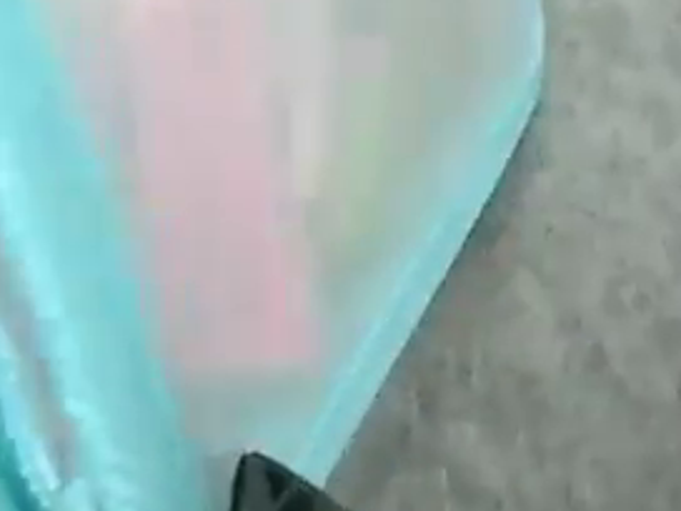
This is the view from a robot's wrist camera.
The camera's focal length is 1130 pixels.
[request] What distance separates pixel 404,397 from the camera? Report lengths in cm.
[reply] 25.4
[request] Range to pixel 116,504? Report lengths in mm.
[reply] 94
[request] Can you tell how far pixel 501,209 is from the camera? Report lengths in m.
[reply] 0.266
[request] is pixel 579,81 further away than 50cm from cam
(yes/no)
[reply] no
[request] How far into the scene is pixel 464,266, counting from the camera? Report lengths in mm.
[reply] 262
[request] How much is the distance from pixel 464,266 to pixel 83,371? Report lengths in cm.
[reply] 17.8
